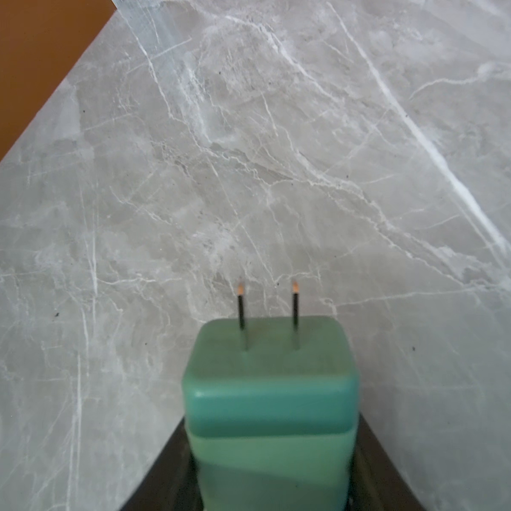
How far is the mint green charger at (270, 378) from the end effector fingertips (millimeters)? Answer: Around 39 mm
